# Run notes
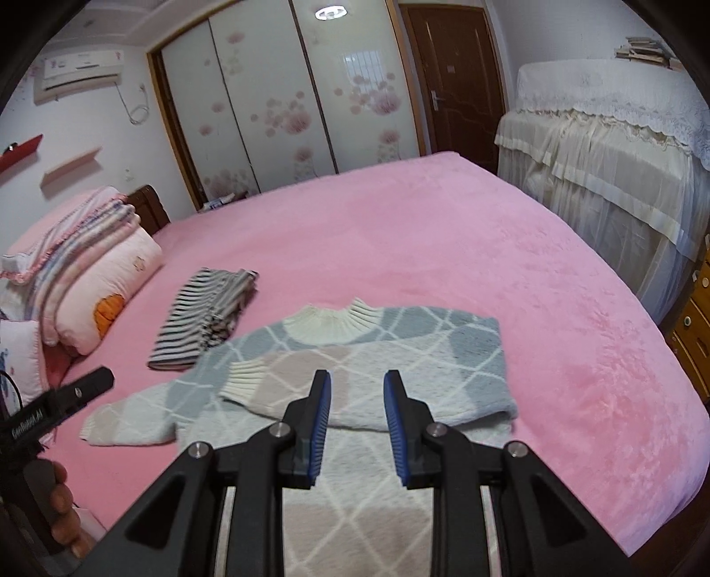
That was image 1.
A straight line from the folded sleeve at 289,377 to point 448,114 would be 9.7 feet long.
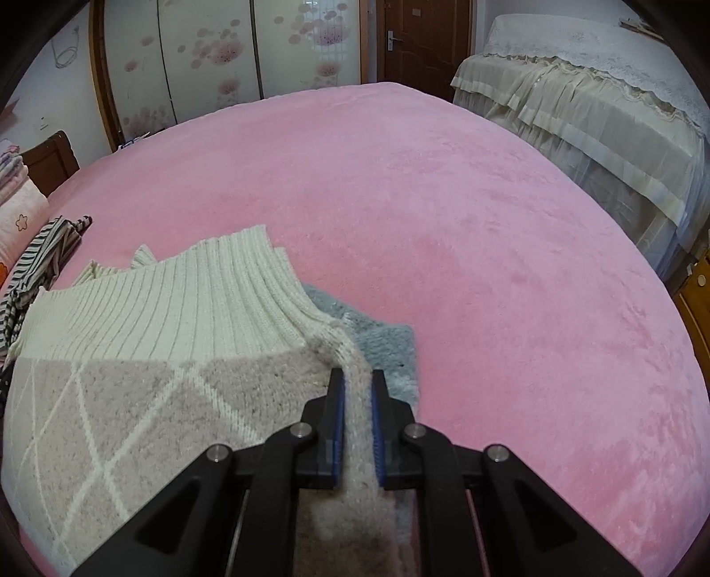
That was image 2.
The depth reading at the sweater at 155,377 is 0.4 feet.
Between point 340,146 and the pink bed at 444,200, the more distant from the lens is point 340,146.
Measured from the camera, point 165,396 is 0.4 feet away.
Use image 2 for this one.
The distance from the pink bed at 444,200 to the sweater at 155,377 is 0.8 feet.
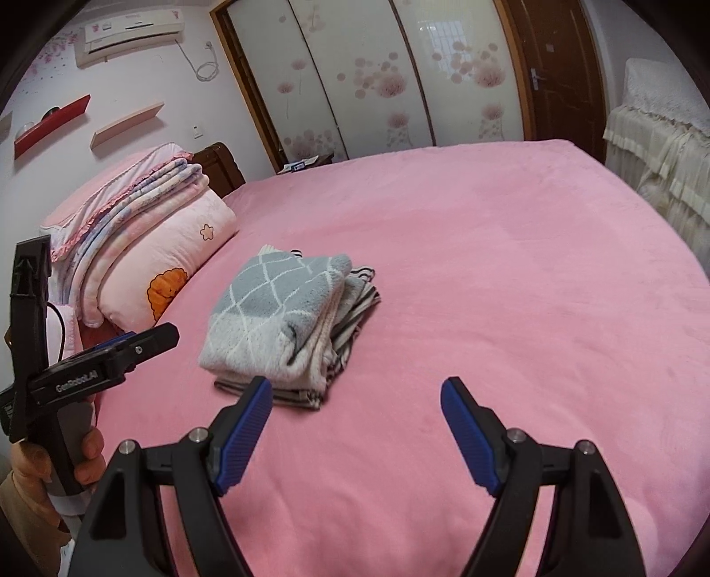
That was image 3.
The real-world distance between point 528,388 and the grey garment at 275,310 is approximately 1.2 feet.
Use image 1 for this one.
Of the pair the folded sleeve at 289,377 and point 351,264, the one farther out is point 351,264.
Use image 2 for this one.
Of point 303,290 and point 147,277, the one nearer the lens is point 303,290.
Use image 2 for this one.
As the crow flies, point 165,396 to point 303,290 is 0.3 feet.
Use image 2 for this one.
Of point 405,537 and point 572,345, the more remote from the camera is point 572,345.
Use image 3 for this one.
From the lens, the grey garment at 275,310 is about 1.2 feet away.
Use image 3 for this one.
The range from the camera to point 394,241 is 2.0 feet.
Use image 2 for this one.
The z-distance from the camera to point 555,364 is 0.4 feet.
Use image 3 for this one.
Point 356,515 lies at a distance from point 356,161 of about 5.0 feet.
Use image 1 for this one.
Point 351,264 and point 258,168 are 6.7 feet apart.
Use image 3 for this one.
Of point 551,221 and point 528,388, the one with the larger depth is point 551,221.
